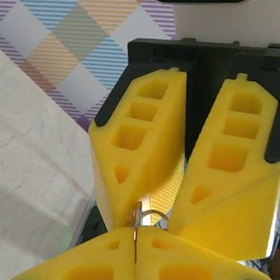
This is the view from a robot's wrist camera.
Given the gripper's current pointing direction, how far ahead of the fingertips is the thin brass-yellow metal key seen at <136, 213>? approx. 0.7 centimeters
